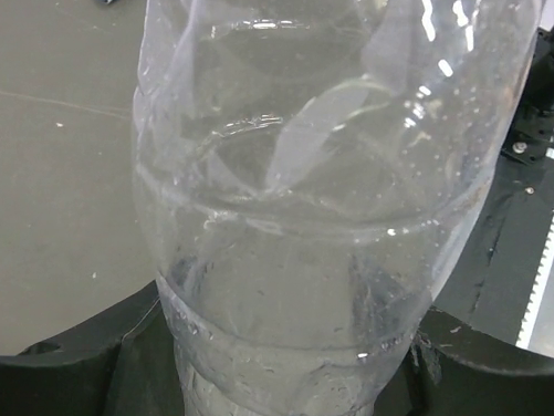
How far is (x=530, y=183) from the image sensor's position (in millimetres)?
497

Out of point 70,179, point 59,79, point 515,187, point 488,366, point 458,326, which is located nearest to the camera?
point 488,366

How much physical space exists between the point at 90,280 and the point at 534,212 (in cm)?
47.8

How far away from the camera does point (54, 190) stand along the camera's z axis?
1.368 ft

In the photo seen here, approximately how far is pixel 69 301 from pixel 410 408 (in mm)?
379

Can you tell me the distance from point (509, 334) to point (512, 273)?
0.212ft

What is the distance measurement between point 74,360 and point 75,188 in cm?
39.5

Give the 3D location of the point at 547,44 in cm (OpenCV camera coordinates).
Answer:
(28.5, -17.2, 45.4)

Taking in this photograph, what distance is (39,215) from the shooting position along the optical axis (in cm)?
40.8

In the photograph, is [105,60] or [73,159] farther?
[105,60]

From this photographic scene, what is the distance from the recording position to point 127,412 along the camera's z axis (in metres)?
0.076

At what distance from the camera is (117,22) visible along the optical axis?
0.481 meters

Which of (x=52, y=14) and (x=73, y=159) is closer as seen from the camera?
(x=73, y=159)

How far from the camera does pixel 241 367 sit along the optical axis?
7.7cm

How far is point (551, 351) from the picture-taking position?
0.445 meters

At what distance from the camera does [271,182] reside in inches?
5.65

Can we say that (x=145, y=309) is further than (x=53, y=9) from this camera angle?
No

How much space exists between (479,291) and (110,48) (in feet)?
1.558

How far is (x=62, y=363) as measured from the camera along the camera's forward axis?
0.199ft

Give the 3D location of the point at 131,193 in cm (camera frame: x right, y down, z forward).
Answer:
(-14.5, -1.5, 42.8)

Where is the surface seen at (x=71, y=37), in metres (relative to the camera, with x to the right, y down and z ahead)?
(-0.224, -0.186, 0.467)

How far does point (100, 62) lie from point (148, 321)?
0.443m

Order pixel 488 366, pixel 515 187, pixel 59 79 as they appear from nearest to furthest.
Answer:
pixel 488 366, pixel 59 79, pixel 515 187
